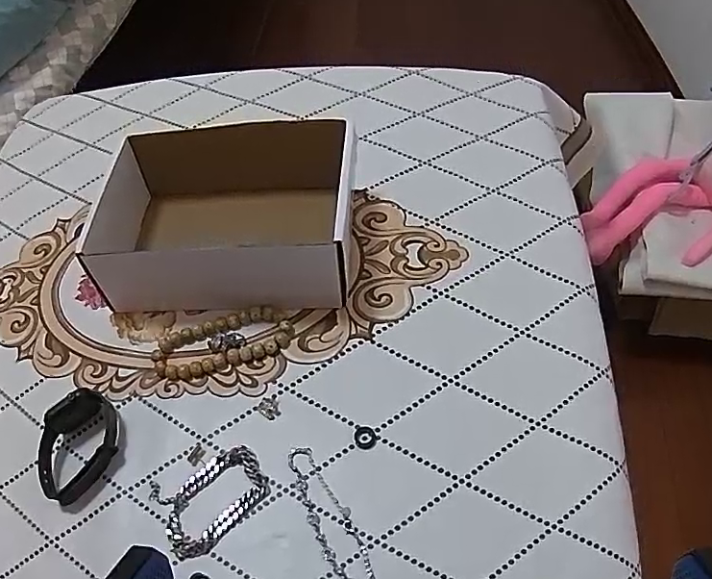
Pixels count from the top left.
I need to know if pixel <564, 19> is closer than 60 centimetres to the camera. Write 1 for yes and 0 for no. 0
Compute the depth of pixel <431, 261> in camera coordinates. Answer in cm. about 43.1 centimetres
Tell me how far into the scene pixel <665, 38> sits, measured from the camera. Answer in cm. about 120.9 centimetres
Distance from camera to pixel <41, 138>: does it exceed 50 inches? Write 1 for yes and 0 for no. 0
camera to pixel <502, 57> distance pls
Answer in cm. about 136.1 centimetres
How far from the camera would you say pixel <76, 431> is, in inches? about 14.4 inches
